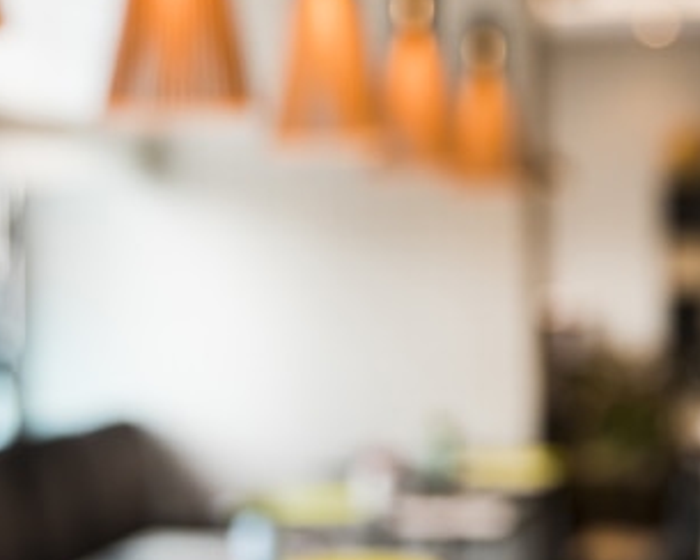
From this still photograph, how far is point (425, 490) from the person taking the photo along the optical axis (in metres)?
5.31

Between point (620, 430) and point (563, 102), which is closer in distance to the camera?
point (620, 430)

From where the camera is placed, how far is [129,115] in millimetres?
2717

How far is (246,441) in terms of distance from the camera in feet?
21.5

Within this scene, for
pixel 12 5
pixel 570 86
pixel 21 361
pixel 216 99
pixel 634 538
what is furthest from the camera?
pixel 570 86

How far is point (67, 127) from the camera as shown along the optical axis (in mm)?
5896

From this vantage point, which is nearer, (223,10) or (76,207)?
(223,10)

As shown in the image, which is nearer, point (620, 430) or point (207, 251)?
point (207, 251)

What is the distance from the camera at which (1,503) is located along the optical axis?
486 centimetres

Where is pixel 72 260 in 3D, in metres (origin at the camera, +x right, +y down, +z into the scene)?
(-1.12, -0.08, 6.67)

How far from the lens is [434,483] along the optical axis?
533 cm

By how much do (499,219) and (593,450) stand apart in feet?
7.92

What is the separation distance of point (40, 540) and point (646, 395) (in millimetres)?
4558

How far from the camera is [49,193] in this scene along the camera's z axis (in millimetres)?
6676

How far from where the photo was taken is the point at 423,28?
188 inches

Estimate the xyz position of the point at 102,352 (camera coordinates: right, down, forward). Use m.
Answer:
(-0.99, 0.29, 6.64)

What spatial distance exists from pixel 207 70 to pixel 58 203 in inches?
164

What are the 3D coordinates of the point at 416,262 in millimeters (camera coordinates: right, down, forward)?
(257, -66, 6420)

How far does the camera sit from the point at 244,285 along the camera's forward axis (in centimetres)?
658

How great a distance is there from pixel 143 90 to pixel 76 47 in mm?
3546

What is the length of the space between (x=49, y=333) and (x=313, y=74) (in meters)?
3.35

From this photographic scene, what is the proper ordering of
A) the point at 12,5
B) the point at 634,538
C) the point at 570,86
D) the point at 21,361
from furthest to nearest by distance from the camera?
the point at 570,86, the point at 634,538, the point at 21,361, the point at 12,5

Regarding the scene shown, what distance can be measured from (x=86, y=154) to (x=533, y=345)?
1.84m
